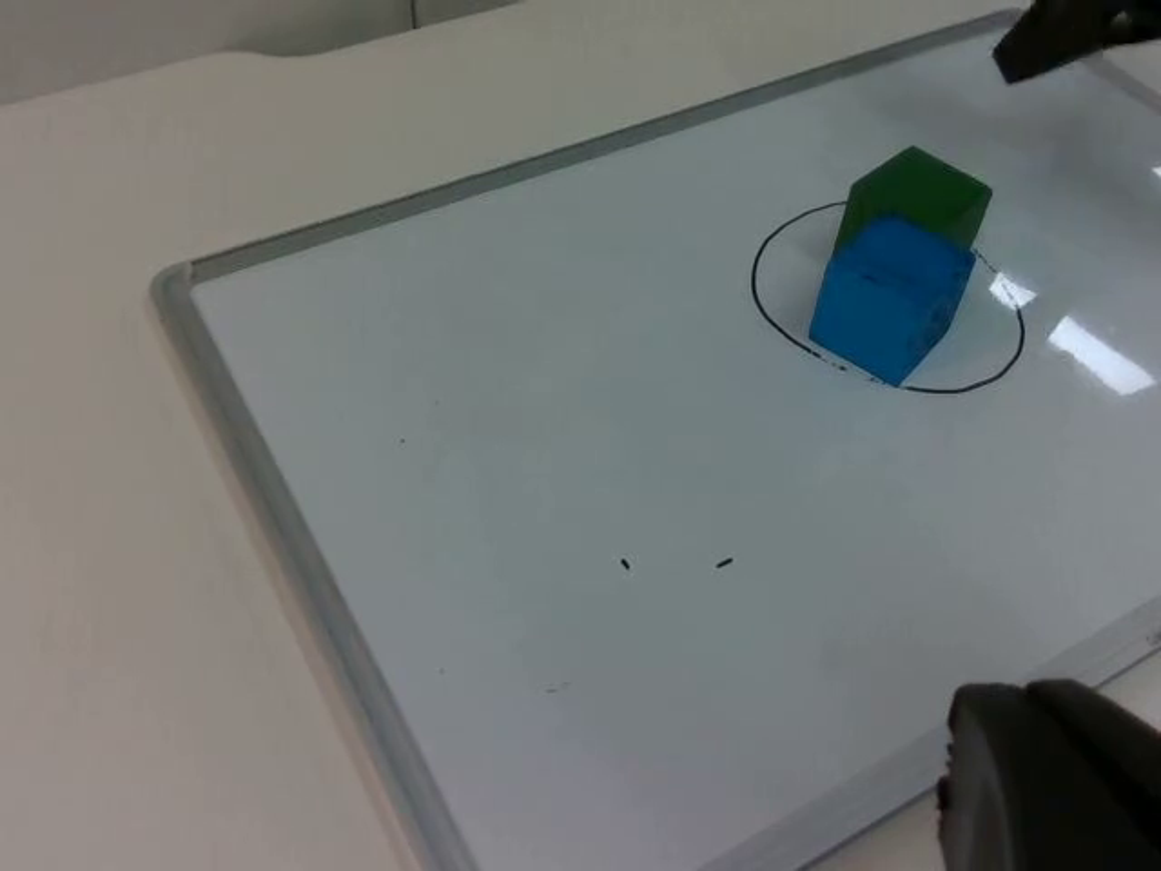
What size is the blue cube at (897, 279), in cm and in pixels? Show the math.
Real size ≈ 6.7 cm
Endpoints: (855, 364), (922, 229)
Apparent size = √((922 - 855)² + (364 - 229)²) = 151 px
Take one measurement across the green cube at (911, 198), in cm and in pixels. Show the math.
Real size ≈ 6.7 cm
Endpoints: (849, 199), (990, 197)
Apparent size = √((990 - 849)² + (199 - 197)²) = 141 px
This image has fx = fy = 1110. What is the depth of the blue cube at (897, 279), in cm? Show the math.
Distance = focal length · real size / apparent size = 1110 · 6.7 / 151 = 49.3 cm
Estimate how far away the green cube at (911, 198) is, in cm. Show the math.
Distance = focal length · real size / apparent size = 1110 · 6.7 / 141 = 52.7 cm
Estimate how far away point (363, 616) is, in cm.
43.3
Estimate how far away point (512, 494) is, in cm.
47.4
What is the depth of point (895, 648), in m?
0.432
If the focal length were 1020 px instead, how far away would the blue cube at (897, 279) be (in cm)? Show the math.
Distance = focal length · real size / apparent size = 1020 · 6.7 / 151 = 45.3 cm
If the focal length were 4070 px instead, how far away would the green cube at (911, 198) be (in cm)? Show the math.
Distance = focal length · real size / apparent size = 4070 · 6.7 / 141 = 193.4 cm
